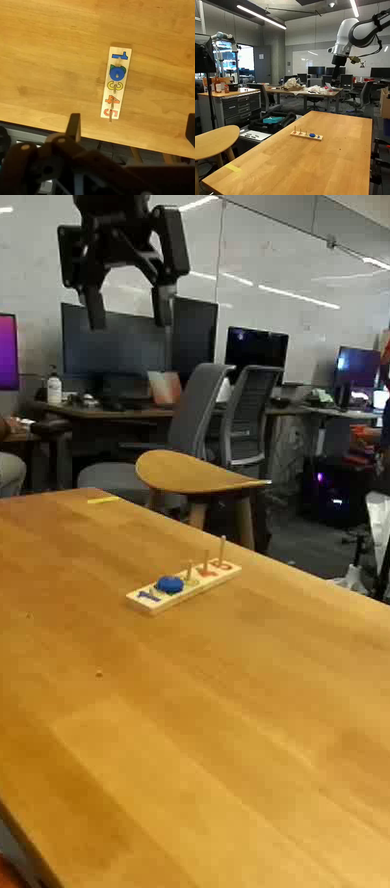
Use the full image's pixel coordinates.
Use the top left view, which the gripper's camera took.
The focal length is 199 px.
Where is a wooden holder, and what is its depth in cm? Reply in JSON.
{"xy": [119, 94], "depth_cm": 55.2}
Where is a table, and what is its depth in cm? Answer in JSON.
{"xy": [33, 67], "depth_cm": 53.4}
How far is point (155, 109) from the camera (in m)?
0.576
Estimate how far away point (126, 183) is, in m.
0.073
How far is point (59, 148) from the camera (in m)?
0.107
